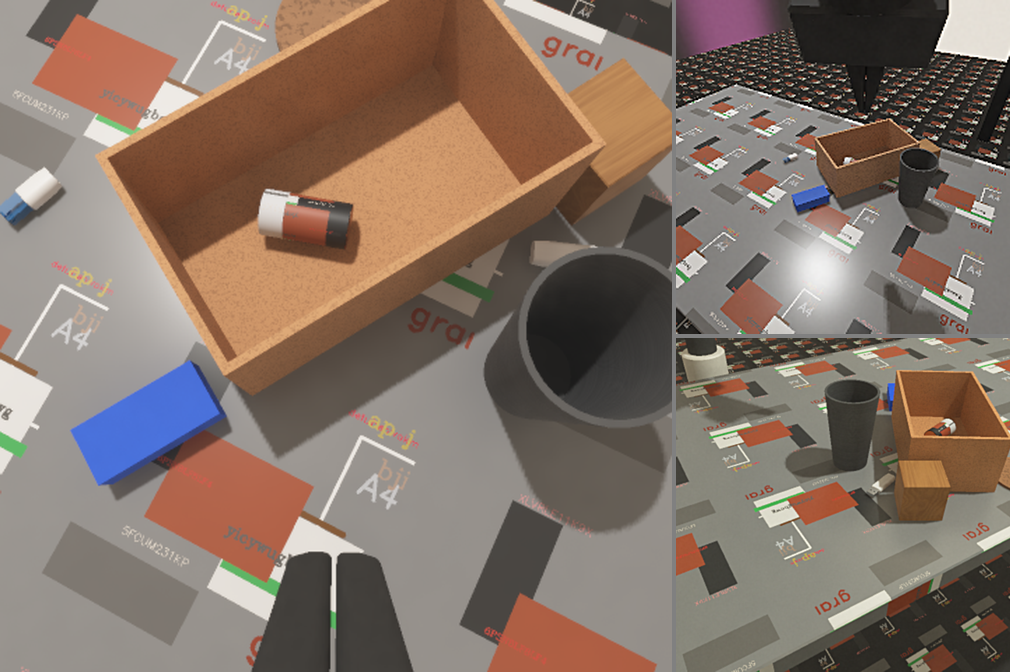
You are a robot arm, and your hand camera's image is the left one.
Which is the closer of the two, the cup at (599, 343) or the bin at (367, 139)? cup
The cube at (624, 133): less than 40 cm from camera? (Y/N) Y.
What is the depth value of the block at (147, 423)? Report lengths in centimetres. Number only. 32.0
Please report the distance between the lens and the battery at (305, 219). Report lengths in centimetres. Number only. 33.4
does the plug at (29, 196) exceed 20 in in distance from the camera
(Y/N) N.
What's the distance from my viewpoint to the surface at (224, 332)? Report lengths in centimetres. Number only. 34.8
